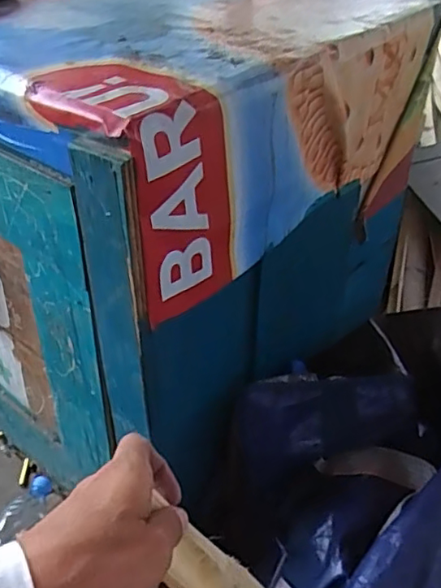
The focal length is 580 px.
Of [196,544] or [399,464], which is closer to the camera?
[196,544]

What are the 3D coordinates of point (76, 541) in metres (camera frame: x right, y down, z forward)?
(-0.070, 0.119, 0.283)

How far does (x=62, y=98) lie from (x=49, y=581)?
0.393 meters

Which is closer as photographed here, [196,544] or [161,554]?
[161,554]

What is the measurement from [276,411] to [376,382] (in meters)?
0.143

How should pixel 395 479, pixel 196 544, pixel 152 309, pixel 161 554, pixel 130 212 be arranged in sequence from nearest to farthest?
pixel 161 554
pixel 196 544
pixel 130 212
pixel 152 309
pixel 395 479

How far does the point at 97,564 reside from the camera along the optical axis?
0.277 meters

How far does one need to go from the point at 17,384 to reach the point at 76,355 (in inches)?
11.48

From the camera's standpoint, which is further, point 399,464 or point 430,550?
point 399,464

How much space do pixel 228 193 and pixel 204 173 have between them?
0.153ft

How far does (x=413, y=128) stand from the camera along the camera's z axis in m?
0.891

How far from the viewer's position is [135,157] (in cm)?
47.1

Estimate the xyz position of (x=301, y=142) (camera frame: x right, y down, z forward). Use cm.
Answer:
(9.0, -16.9, 64.4)

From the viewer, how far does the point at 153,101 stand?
496 millimetres

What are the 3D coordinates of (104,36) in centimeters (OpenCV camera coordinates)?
(-13.4, -29.6, 64.6)

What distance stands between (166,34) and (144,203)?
0.275 metres

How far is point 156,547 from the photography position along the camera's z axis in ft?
0.981

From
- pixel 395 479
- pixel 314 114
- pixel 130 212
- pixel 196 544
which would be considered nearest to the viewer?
pixel 196 544

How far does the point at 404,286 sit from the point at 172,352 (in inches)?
28.42

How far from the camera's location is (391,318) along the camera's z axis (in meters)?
0.907

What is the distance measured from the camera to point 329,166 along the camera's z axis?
2.361 ft

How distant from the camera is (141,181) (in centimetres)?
48.4

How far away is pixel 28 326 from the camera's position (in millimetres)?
804
